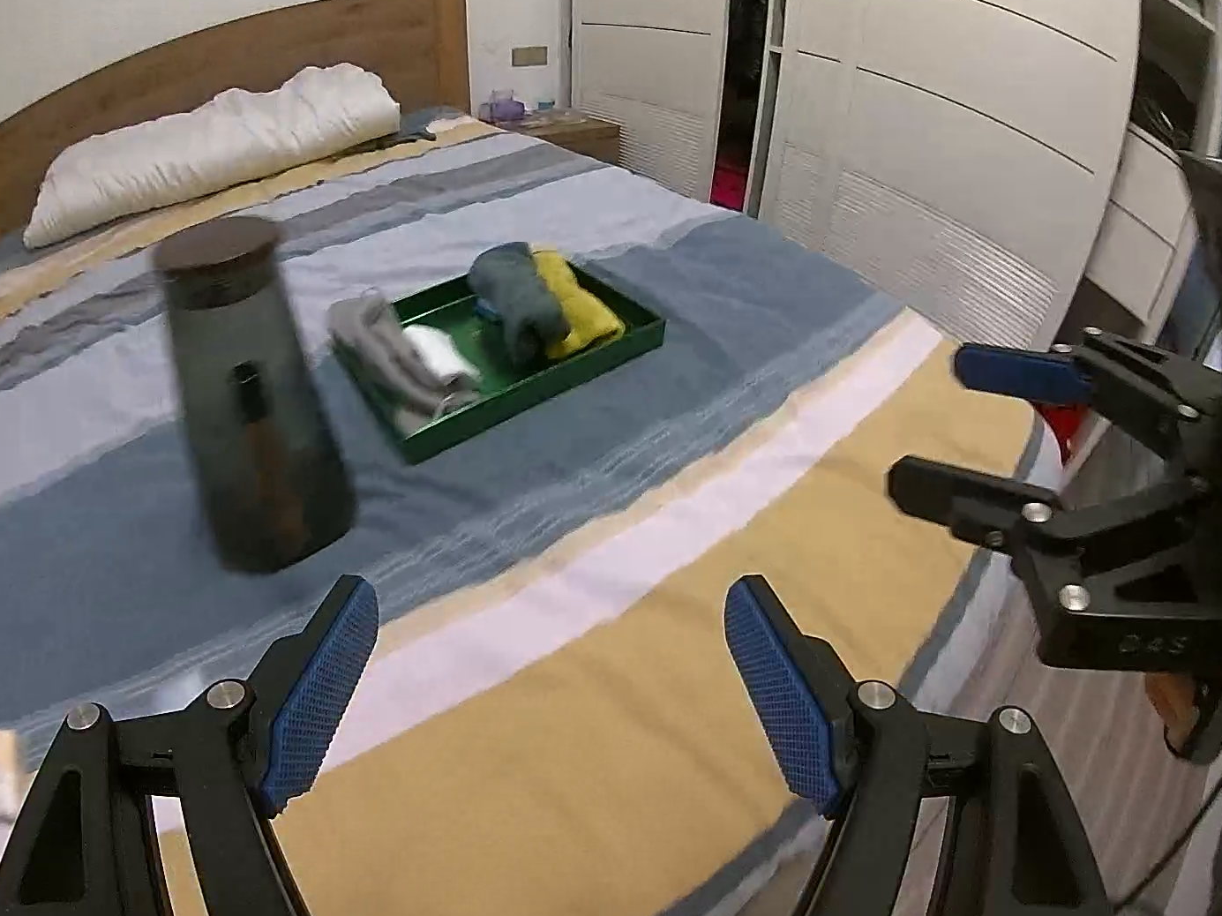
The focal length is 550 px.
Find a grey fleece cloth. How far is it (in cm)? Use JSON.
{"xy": [506, 278], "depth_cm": 53.2}
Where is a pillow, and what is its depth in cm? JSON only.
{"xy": [241, 135], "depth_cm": 102.7}
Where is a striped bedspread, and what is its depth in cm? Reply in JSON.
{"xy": [550, 796], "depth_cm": 26.5}
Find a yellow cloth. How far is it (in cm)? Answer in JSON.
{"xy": [594, 322], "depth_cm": 53.6}
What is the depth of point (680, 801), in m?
0.260
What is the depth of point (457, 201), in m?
0.907
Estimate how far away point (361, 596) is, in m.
0.102
